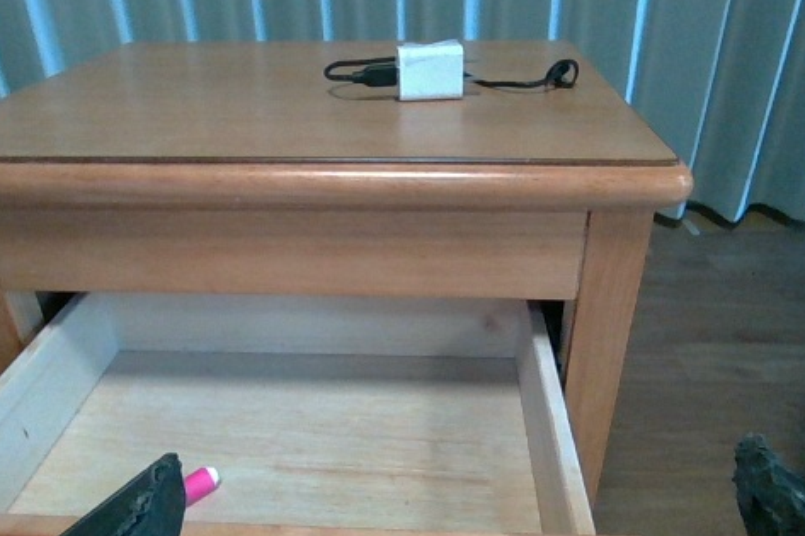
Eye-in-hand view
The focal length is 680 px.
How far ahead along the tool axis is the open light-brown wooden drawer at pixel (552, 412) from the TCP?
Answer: Something like 0.229 meters.
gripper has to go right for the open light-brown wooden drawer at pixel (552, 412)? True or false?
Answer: true
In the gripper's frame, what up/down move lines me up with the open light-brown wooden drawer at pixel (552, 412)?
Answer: Move the gripper 0.167 meters down.
